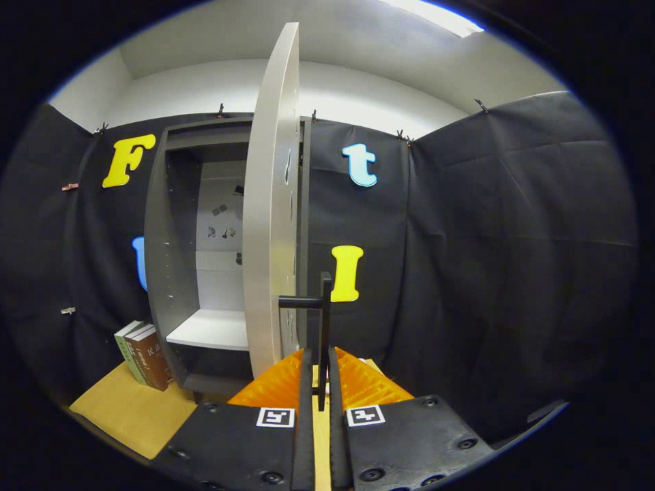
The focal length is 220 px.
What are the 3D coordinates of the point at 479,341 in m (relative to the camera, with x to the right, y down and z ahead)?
(0.624, 0.435, 0.667)

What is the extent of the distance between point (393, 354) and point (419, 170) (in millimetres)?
1264

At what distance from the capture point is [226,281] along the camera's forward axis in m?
0.71

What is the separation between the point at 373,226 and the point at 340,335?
2.303 ft

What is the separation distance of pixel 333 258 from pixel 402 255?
0.40m

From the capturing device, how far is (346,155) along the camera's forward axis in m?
1.09

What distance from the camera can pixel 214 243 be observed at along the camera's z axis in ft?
2.33

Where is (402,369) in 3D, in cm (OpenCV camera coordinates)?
(46.4, 85.0, 110.4)

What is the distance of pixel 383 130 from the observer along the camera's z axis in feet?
3.90

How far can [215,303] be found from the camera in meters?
0.71

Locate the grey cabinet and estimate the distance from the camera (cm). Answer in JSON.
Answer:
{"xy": [176, 273], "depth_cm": 53.8}

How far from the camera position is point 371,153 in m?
1.13

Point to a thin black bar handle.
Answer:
[324, 331]

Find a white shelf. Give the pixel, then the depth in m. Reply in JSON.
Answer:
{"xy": [211, 329], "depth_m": 0.529}

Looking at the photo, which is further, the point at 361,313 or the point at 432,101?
the point at 432,101

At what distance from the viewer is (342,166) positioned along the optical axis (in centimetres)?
108.8

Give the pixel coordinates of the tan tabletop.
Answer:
(128,409)

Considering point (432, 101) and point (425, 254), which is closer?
point (425, 254)

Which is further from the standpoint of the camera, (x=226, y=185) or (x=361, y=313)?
(x=361, y=313)

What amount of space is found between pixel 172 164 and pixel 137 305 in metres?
0.78

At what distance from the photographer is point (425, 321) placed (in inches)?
40.46
